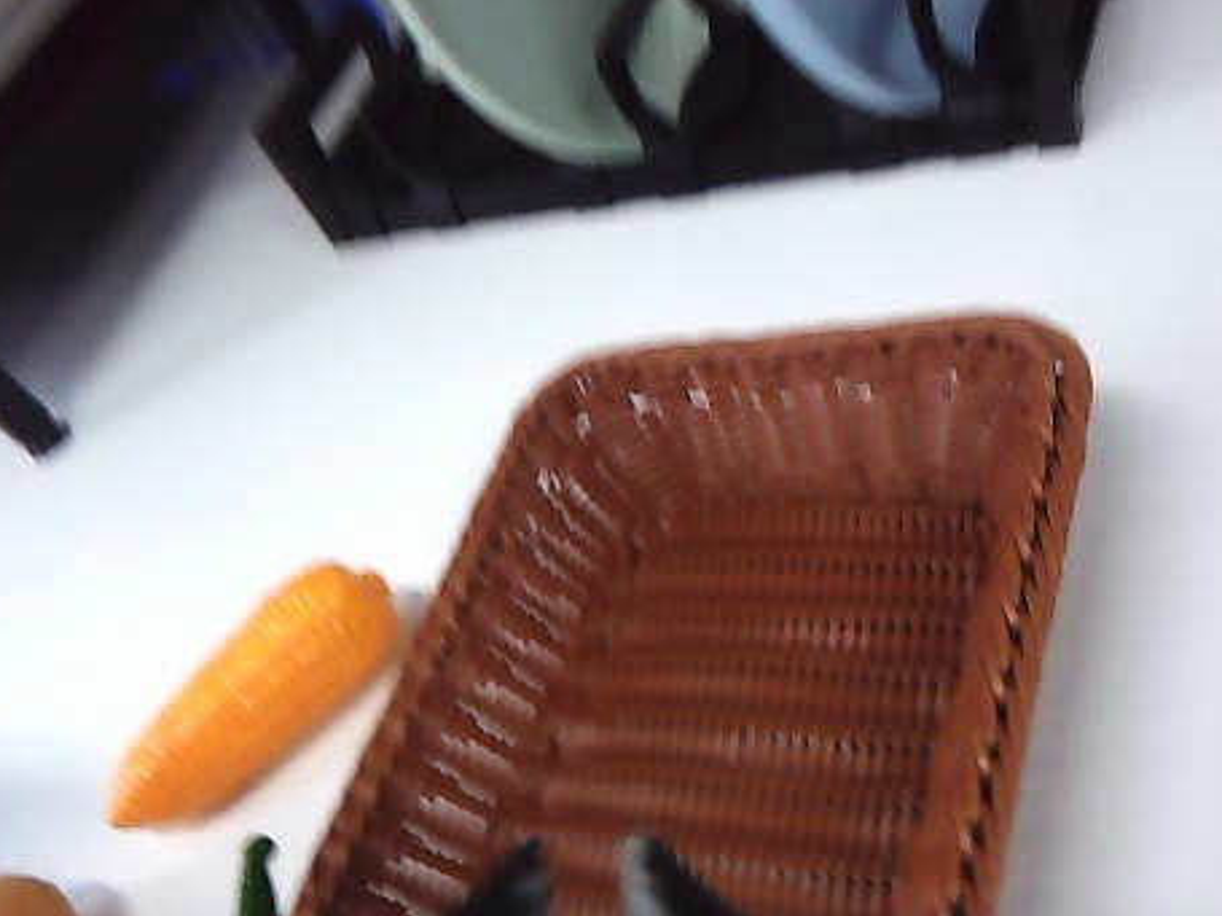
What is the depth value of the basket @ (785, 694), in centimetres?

Approximately 39.0 centimetres

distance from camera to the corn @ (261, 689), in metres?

Approximately 0.444 metres

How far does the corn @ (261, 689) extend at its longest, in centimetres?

Approximately 13.4 centimetres

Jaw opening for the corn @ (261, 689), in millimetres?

Approximately 48 millimetres

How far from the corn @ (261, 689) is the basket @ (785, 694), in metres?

Approximately 0.191 metres

